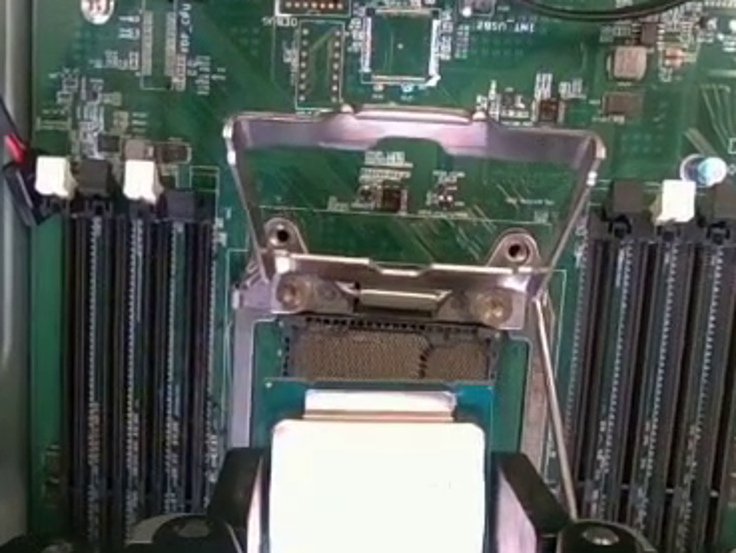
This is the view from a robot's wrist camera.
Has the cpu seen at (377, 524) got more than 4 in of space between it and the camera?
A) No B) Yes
B
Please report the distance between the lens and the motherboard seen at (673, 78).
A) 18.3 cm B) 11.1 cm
A
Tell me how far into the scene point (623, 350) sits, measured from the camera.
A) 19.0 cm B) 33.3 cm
A
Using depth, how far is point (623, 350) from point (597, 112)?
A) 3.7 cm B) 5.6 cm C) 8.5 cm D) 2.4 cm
B
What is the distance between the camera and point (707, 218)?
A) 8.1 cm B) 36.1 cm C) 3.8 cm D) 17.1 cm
D
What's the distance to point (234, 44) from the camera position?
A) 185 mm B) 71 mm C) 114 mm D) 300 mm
A
